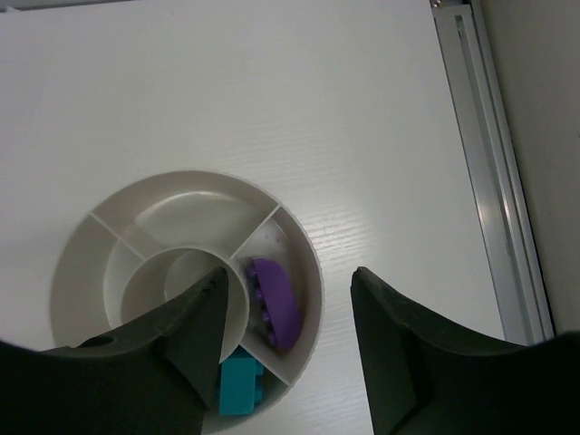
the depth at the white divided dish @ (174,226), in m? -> 0.263 metres
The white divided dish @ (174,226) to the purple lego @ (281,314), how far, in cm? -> 10.3 centimetres
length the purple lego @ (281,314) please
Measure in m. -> 0.060 metres
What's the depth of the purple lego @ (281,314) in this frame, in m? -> 0.232 metres
